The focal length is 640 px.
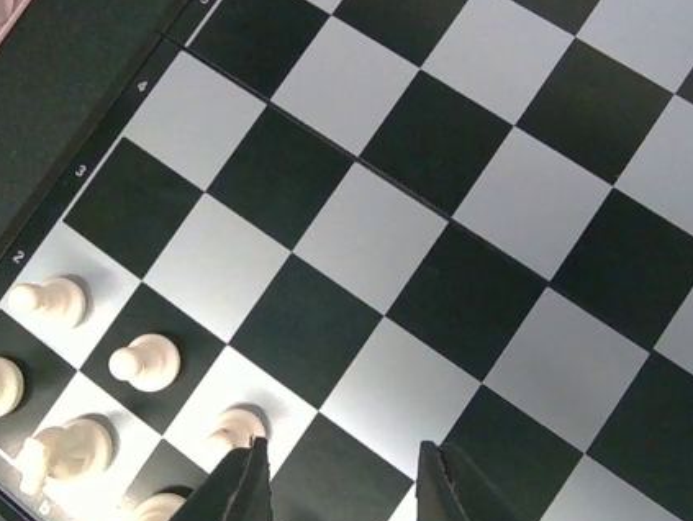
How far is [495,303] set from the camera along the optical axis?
0.573 feet

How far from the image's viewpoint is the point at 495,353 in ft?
0.568

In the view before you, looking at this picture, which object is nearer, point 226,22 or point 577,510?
point 577,510

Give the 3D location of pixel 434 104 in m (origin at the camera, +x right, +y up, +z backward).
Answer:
(0.025, 0.045, -0.183)

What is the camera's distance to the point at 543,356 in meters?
0.172

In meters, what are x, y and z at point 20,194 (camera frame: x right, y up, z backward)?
(-0.107, 0.022, -0.205)

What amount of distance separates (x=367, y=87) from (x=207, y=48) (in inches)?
1.98

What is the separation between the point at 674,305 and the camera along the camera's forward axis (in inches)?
6.76

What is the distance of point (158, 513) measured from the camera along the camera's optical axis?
0.165 meters

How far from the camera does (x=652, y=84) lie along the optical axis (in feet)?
0.589

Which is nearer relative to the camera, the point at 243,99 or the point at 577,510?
the point at 577,510

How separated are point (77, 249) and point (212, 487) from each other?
130 millimetres

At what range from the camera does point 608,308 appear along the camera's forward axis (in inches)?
6.80

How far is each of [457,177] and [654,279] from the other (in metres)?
0.059

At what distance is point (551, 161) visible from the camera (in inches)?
7.04

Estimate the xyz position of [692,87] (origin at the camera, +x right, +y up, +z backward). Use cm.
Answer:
(9.5, 4.8, -17.9)

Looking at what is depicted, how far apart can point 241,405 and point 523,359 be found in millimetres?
77

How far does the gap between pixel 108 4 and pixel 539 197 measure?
0.154 meters

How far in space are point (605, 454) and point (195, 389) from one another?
11.1cm

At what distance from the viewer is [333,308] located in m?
0.178
